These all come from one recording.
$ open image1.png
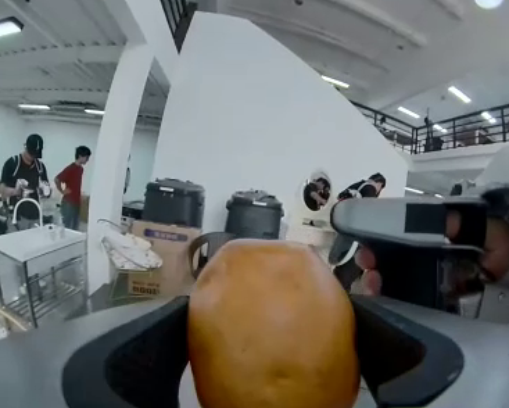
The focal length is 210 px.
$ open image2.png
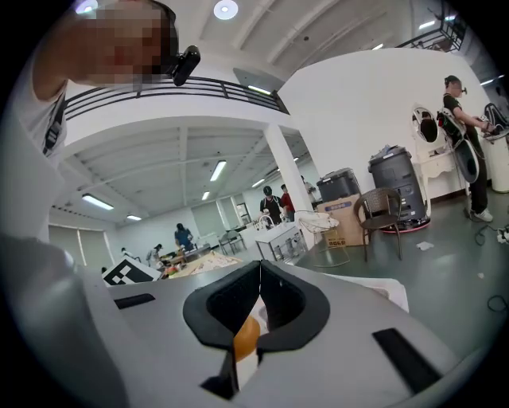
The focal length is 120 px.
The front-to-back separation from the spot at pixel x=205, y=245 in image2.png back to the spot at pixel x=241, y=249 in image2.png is 138 cm.
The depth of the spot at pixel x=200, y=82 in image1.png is 236 cm.
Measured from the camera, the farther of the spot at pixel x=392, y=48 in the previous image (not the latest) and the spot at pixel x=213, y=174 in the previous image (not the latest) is the spot at pixel x=392, y=48 in the previous image (not the latest).
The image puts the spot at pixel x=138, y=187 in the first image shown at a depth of 467 cm.
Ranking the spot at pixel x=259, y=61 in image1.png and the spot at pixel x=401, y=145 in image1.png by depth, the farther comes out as the spot at pixel x=401, y=145 in image1.png.
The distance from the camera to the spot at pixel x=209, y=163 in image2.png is 284 cm.
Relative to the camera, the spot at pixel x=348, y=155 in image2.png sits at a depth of 172 cm.
